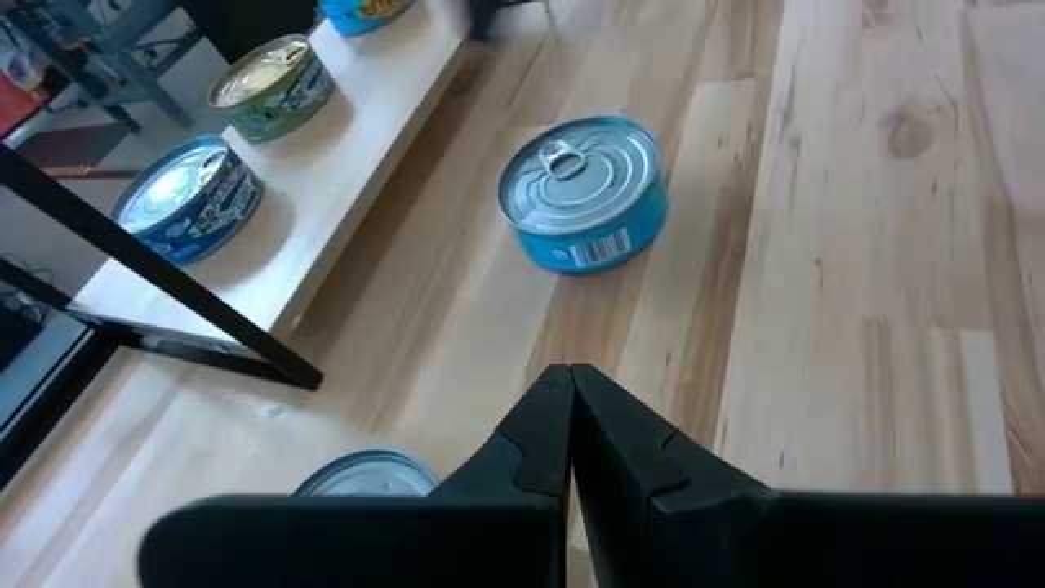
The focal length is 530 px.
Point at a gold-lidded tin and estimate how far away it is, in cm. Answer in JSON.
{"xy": [273, 89], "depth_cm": 36.6}
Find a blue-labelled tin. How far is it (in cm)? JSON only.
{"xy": [582, 196], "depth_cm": 25.9}
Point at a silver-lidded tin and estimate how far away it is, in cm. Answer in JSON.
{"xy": [376, 472], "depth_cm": 20.7}
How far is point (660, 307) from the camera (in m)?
0.243
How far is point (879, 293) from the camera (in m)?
0.211
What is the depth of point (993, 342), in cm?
18.6
